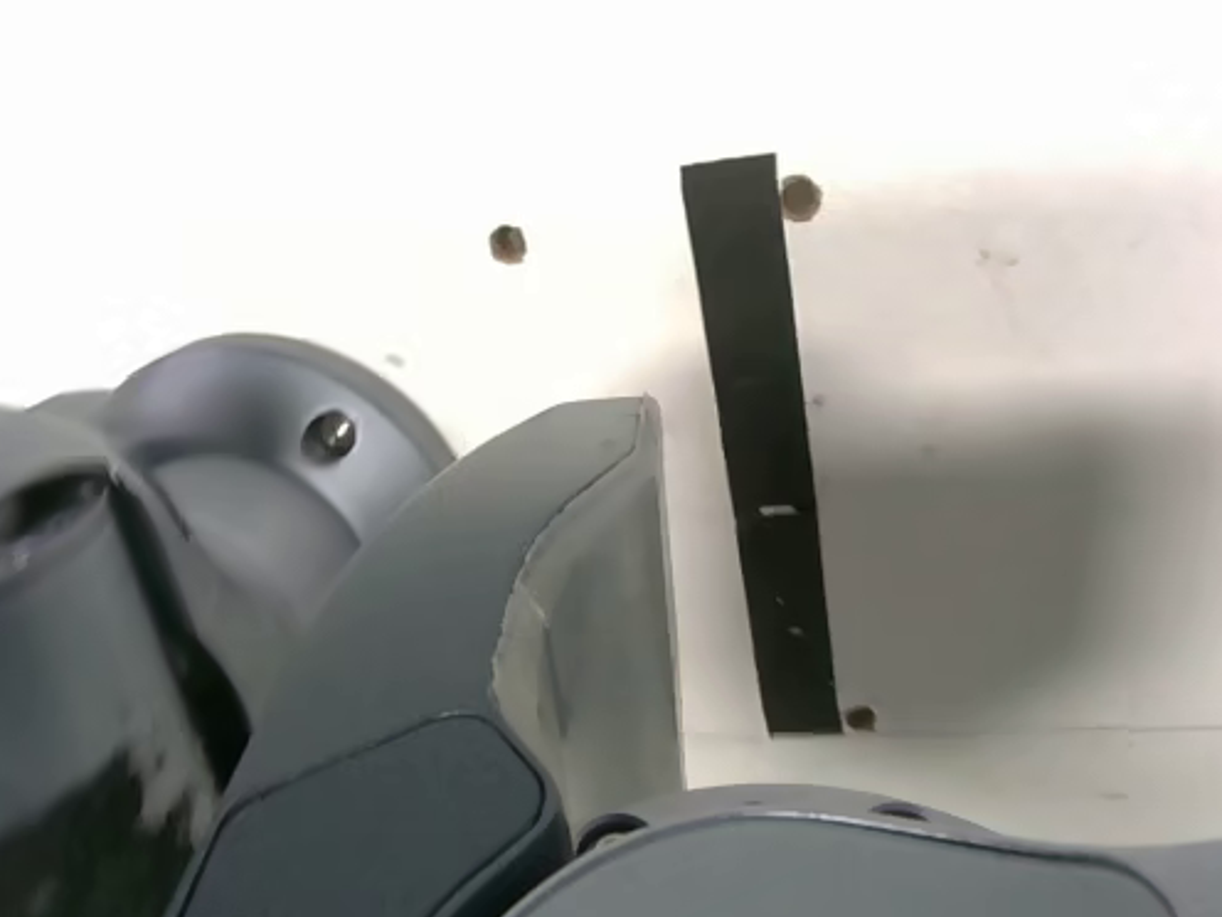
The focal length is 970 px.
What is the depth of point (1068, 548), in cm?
22.3
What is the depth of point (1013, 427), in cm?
21.3
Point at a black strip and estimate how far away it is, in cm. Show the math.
Location: (730, 198)
Opposite edges: (724, 453), (807, 442)
Apparent span = √((807 − 724)² + (453 − 442)²) = 84 px
Actual span ≈ 1.9 cm
Distance = focal length × actual span / apparent span = 970 × 1.9 / 84 = 21.9 cm
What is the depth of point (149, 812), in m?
0.163
